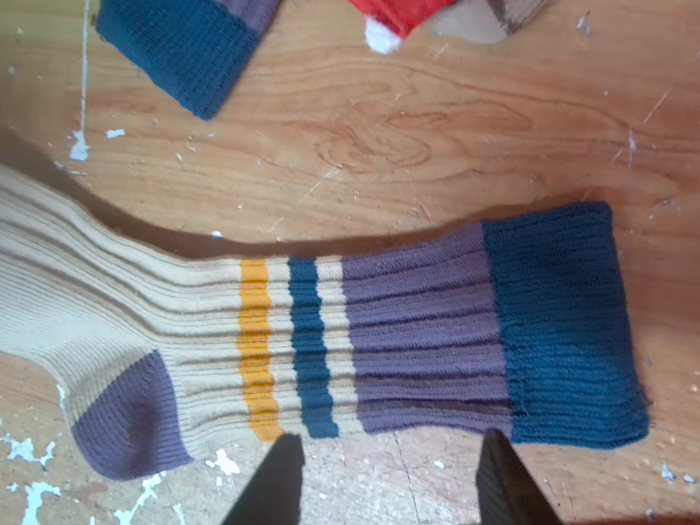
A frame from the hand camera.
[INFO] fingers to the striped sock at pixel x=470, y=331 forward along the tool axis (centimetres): 6.2
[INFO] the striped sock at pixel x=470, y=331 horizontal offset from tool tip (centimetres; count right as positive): 2.7
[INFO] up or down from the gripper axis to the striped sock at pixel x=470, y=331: down
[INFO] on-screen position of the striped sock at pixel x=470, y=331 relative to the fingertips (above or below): above
